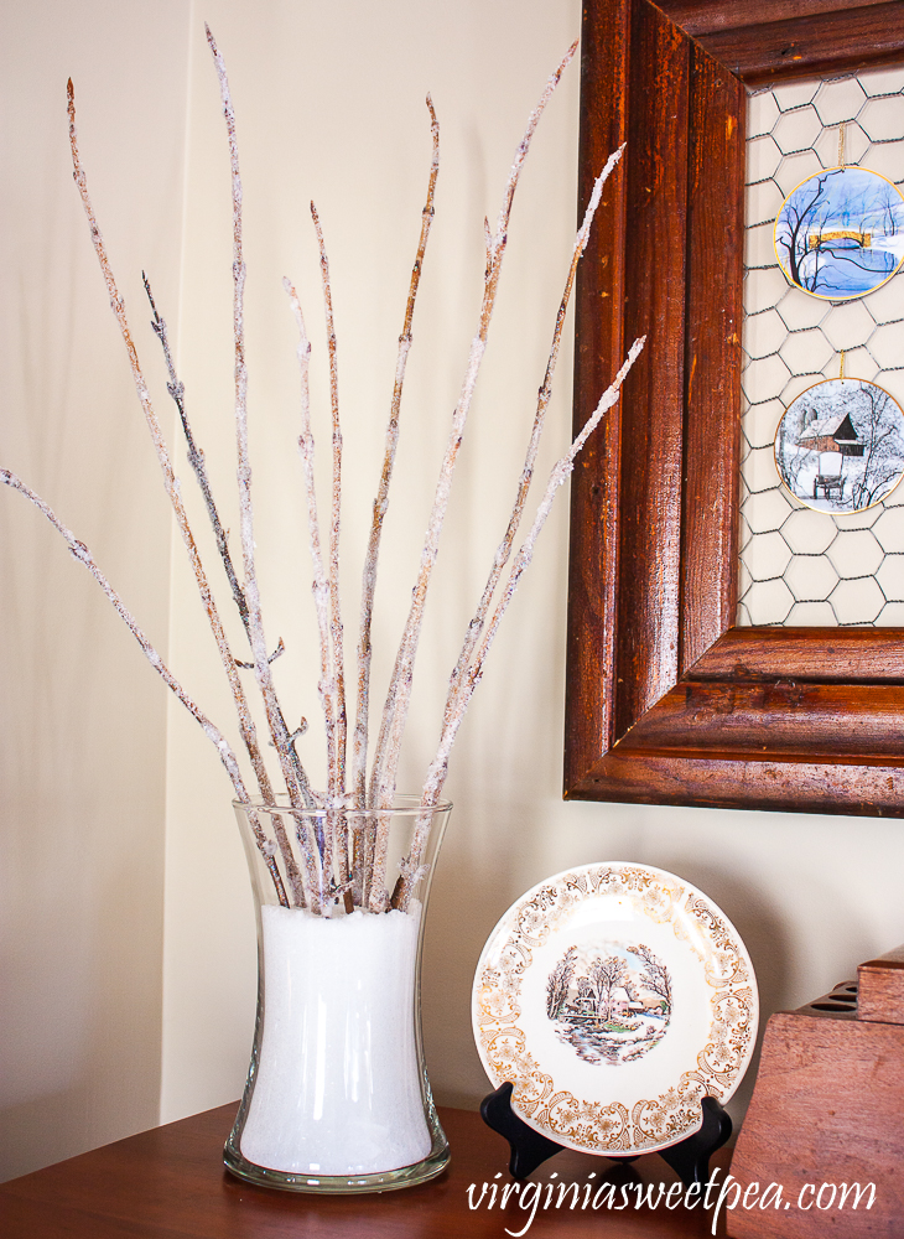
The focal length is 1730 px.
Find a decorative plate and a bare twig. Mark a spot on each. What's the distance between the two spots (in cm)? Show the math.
Decorative plate: pixel (616, 1007), depth ≈ 97.7 cm
Bare twig: pixel (248, 509), depth ≈ 96.9 cm
Offset across the image ≈ 34.9 cm
Depth offset = 97.7 − 96.9 = 0.8 cm
Distance = √(offset across the image² + depth offset²) = √(34.9² + 0.8²) = 34.9 cm
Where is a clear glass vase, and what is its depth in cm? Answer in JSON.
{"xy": [339, 1001], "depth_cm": 94.5}
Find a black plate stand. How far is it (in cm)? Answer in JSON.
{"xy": [545, 1147], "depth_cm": 95.8}
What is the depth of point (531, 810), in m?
1.119
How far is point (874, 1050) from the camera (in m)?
0.853
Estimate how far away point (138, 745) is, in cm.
121.8
